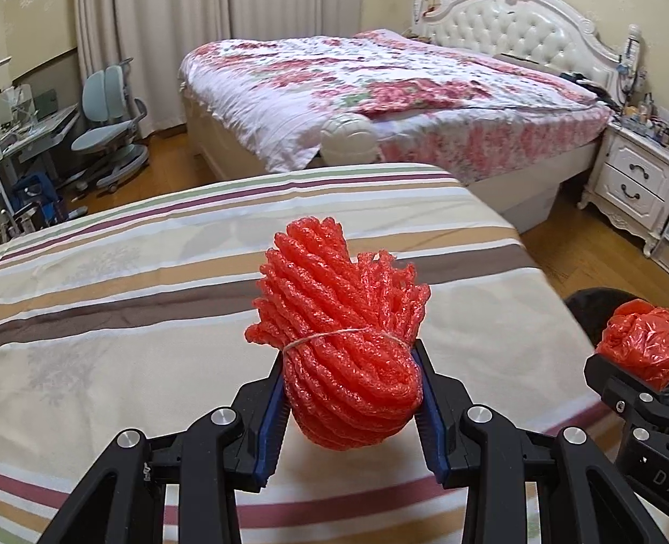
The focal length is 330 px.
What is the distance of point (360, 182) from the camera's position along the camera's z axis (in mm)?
329

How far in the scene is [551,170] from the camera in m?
1.019

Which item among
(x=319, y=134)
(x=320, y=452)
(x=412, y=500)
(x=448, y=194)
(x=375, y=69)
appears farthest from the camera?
(x=375, y=69)

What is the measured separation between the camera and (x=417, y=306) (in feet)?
0.358

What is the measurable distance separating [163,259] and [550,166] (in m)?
1.274

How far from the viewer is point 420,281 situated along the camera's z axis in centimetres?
22.2

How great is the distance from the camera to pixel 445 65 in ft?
3.742

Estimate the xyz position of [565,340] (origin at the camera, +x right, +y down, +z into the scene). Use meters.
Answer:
(0.155, 0.046, 0.179)

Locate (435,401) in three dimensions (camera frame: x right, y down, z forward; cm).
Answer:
(2.8, 3.6, 8.4)

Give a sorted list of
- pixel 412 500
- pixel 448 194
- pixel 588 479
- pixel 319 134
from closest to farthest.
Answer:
pixel 588 479, pixel 412 500, pixel 448 194, pixel 319 134

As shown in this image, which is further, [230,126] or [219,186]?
[230,126]

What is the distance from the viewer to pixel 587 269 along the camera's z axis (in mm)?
1096

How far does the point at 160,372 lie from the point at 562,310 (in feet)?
0.903

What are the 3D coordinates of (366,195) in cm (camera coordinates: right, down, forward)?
(3.0, -7.4, 31.0)

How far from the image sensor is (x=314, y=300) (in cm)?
10.6

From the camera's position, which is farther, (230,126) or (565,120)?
(565,120)

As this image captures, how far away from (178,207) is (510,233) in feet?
1.067

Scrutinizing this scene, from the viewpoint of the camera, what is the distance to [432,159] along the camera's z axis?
0.633 m

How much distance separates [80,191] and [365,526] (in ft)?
8.089

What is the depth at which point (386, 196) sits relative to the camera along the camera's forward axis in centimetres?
30.8

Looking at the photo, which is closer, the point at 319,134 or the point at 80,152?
the point at 319,134

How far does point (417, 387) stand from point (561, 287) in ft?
4.140

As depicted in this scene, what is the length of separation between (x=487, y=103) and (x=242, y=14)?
2294 millimetres
